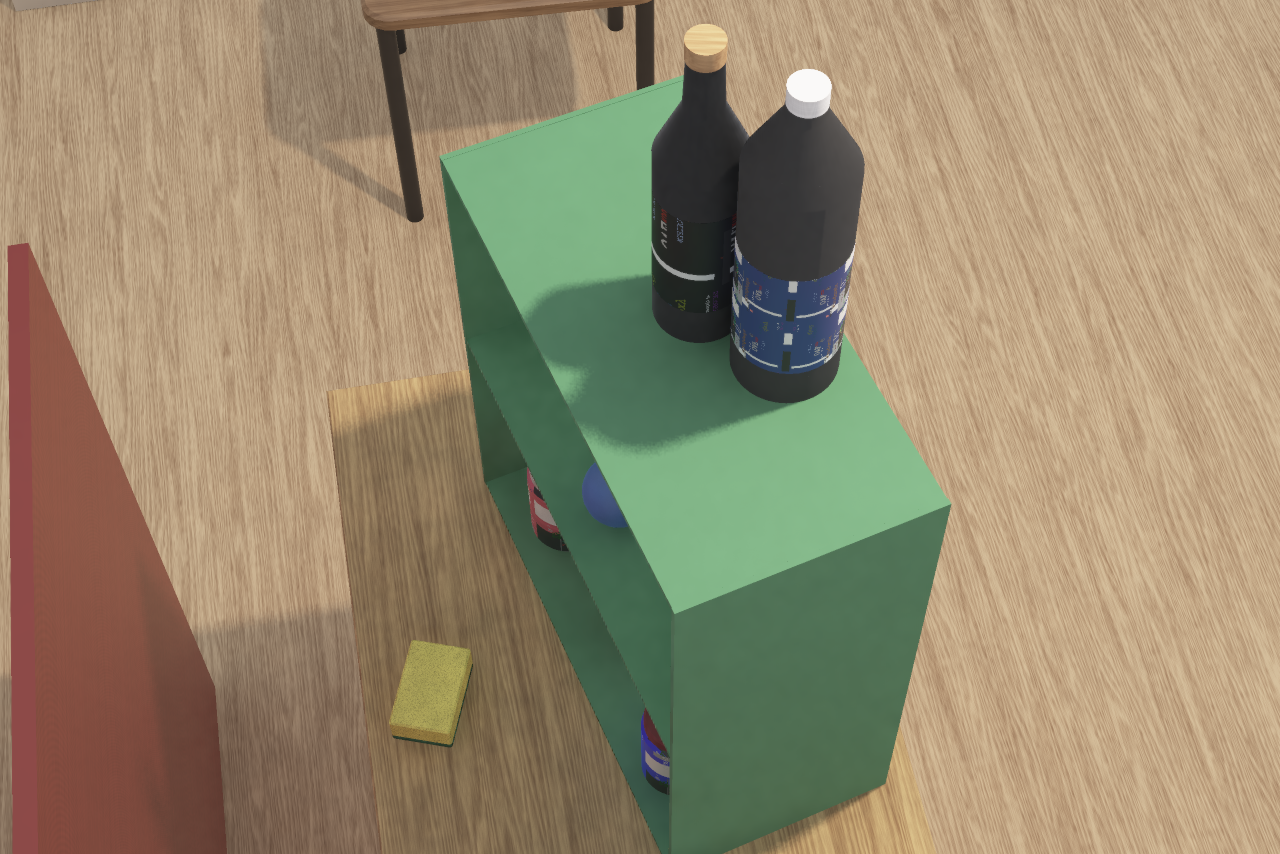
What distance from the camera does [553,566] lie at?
2065 millimetres

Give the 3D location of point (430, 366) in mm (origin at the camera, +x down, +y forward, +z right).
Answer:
(-93, 3040, -324)

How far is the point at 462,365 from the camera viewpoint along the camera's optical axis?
304.0cm

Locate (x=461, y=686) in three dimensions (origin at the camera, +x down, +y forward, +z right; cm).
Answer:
(25.8, 195.8, -17.8)

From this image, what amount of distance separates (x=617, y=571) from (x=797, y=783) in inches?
10.61

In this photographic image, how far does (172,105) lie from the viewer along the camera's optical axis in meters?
3.347

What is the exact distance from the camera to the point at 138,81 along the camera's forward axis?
3.379m

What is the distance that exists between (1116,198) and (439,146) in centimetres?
112.0

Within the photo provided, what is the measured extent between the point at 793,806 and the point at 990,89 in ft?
5.933

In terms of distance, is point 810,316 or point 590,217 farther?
point 590,217

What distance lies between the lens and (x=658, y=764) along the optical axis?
186.5cm

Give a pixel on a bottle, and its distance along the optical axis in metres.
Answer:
(696, 197), 1.433 metres

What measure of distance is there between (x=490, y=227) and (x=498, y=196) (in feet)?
0.113

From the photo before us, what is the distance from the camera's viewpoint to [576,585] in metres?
2.052

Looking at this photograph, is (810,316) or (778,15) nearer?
(810,316)

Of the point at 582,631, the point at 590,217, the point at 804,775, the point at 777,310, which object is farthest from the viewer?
the point at 582,631

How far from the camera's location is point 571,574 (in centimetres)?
205.9

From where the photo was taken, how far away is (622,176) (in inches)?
66.14
